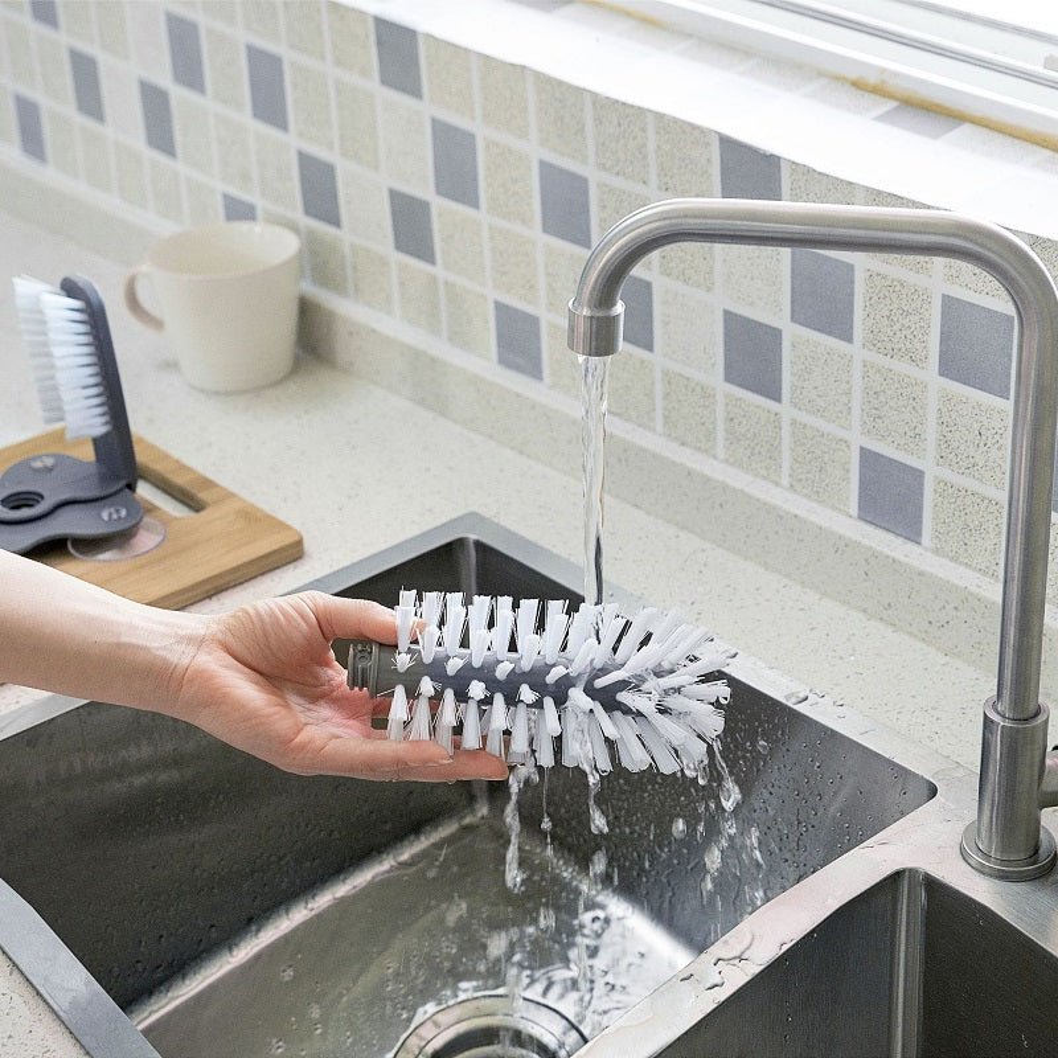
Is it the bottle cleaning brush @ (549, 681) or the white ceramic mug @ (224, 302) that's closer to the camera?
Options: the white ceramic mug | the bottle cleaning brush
the bottle cleaning brush
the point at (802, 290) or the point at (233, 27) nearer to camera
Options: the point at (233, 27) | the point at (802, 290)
the point at (802, 290)
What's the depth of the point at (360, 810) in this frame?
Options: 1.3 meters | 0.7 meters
1.3 meters
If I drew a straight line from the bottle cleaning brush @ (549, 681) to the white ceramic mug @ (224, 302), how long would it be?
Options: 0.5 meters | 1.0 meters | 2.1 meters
0.5 meters
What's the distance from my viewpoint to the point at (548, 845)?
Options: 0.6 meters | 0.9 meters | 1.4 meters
1.4 meters
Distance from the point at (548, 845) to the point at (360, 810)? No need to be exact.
0.1 meters.
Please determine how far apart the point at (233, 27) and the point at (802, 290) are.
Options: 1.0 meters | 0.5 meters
0.5 meters
